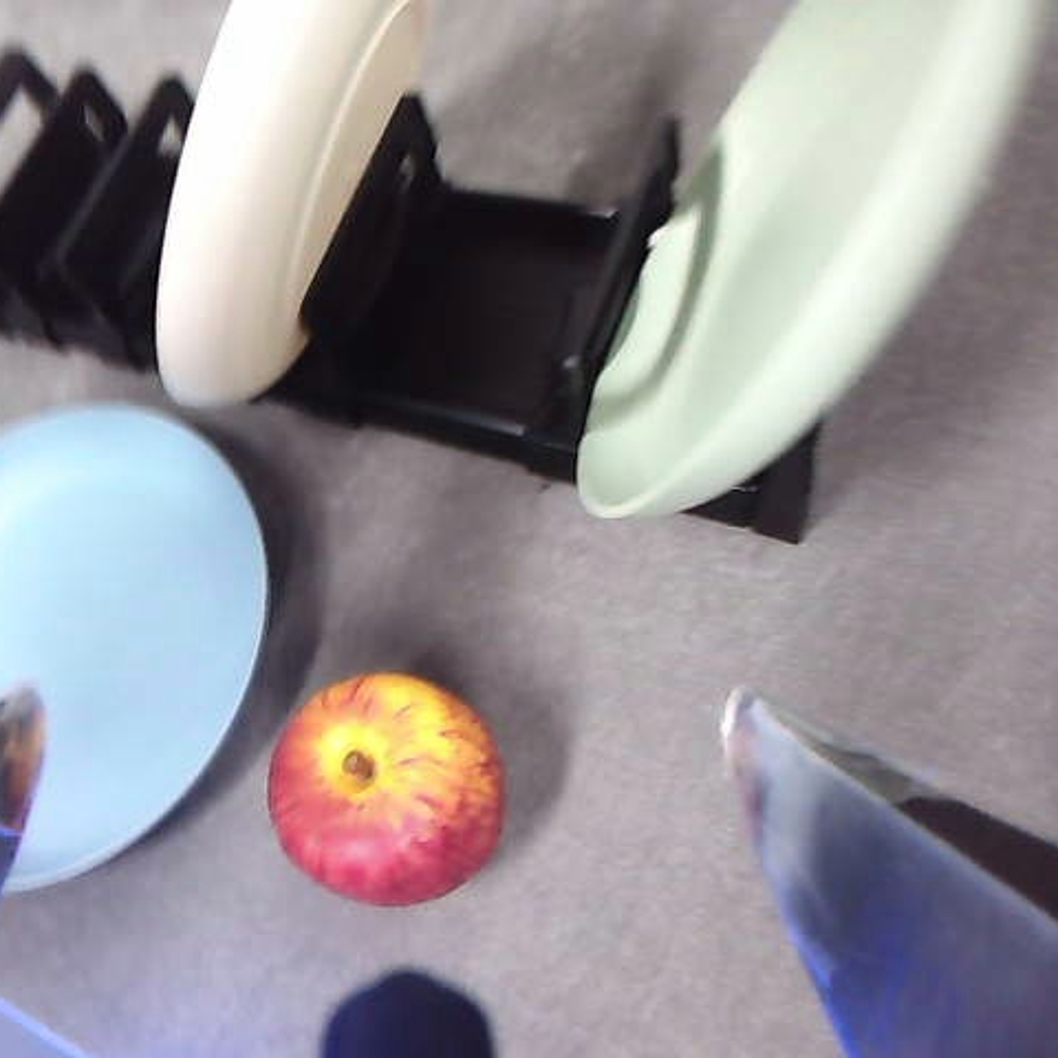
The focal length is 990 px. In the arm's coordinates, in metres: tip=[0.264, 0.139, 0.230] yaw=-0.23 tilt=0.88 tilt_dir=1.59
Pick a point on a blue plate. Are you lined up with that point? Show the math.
Blue plate: pixel (47, 629)
Going straight down, the gripper lands at: (572, 909)
Error right in the image ≈ -0.214 m
Error up in the image ≈ 0.115 m
Image right, in the arm's axes = (cos(yaw), sin(yaw)) = (cos(-0.23), sin(-0.23)) = (0.974, -0.228)
Image up, in the arm's axes = (-sin(yaw), cos(yaw)) = (0.228, 0.974)
Move = error right · image right + error up · image up = -0.214 · (0.974, -0.228) + 0.115 · (0.228, 0.974) = (-0.182, 0.161) m
Goal = tip + move = (0.264, 0.139) + (-0.182, 0.161) = (0.082, 0.300) m
Length of the move = √((-0.182)² + 0.161²) = 0.243 m
Lined up (within 0.02 m)? 0.243 ≥ 0.02, so no
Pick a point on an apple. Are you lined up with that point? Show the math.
Apple: pixel (386, 785)
Going straight down, the gripper lands at: (572, 909)
Error right in the image ≈ -0.046 m
Error up in the image ≈ 0.028 m
Image right, in the arm's axes = (cos(yaw), sin(yaw)) = (cos(-0.23), sin(-0.23)) = (0.974, -0.228)
Image up, in the arm's axes = (-sin(yaw), cos(yaw)) = (0.228, 0.974)
Move = error right · image right + error up · image up = -0.046 · (0.974, -0.228) + 0.028 · (0.228, 0.974) = (-0.038, 0.038) m
Goal = tip + move = (0.264, 0.139) + (-0.038, 0.038) = (0.226, 0.177) m
Length of the move = √((-0.038)² + 0.038²) = 0.054 m
Lined up (within 0.02 m)? 0.054 ≥ 0.02, so no
